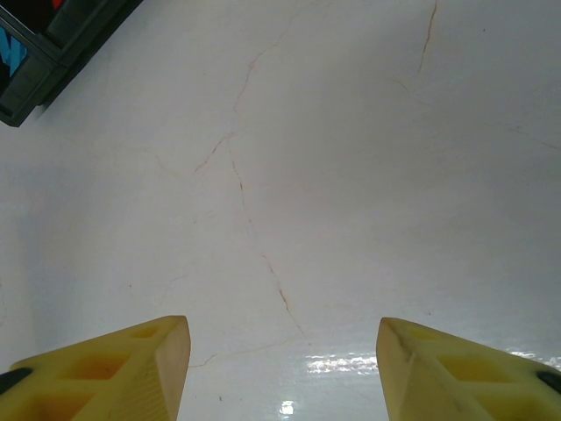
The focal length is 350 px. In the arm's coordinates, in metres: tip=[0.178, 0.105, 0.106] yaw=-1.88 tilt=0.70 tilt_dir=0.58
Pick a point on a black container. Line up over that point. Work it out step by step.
Black container: at (63, 37)
Going straight down, the gripper lands at: (387, 269)
Gap right in the picture: about -0.242 m
Gap up in the picture: about 0.161 m
Picture right, in the arm's axes = (cos(yaw), sin(yaw)) = (cos(-1.88), sin(-1.88)) = (-0.304, -0.953)
Picture up, in the arm's axes = (-sin(yaw), cos(yaw)) = (0.953, -0.304)
Move = gap right * picture right + gap up * picture up = -0.242 * (-0.304, -0.953) + 0.161 * (0.953, -0.304) = (0.227, 0.182) m
New position = tip + move = (0.178, 0.105) + (0.227, 0.182) = (0.405, 0.287) m
Length of the move = sqrt(0.227^2 + 0.182^2) = 0.291 m
Lined up before moving (within 0.02 m)? 0.291 >= 0.02, so no
